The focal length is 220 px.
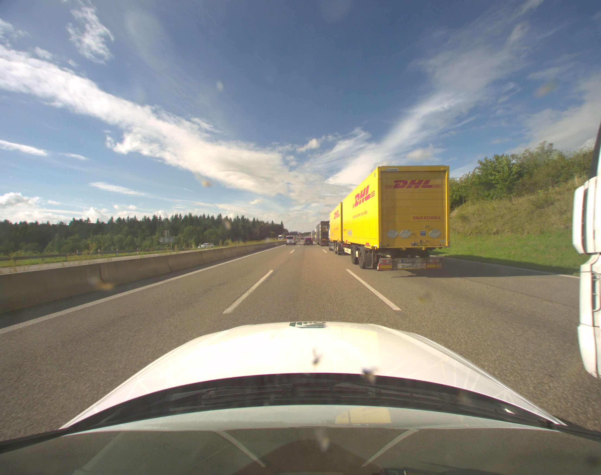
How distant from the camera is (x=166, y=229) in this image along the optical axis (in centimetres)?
4356

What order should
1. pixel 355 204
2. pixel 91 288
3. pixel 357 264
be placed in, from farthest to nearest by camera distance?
1. pixel 357 264
2. pixel 355 204
3. pixel 91 288

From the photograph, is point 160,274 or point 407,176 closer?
point 407,176

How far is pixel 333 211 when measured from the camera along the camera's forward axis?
21744 mm

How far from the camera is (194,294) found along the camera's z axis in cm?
612

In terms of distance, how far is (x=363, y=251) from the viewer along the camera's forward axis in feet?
34.5

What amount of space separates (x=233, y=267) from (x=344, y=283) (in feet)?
21.8

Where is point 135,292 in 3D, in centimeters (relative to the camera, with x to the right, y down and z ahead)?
(-489, 160, 651)

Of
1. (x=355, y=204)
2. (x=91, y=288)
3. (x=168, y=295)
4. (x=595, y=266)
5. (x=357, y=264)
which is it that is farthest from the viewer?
(x=357, y=264)

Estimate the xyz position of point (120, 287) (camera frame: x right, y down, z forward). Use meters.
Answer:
(-5.80, 1.60, 7.08)

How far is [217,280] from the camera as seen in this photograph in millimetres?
8189

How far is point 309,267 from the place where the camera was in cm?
1116

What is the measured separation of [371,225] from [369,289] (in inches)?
123

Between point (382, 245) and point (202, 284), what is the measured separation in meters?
6.34

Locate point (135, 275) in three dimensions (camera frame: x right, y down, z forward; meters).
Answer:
(-6.47, 1.49, 8.61)

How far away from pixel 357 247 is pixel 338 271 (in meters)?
3.23

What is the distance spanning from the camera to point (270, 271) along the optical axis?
1022cm

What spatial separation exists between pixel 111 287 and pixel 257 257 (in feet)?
34.9

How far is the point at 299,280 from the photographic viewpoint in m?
7.84

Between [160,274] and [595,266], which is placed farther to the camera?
[160,274]

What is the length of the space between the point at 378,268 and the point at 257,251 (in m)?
18.6

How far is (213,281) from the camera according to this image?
795cm

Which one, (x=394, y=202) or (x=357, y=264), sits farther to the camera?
(x=357, y=264)
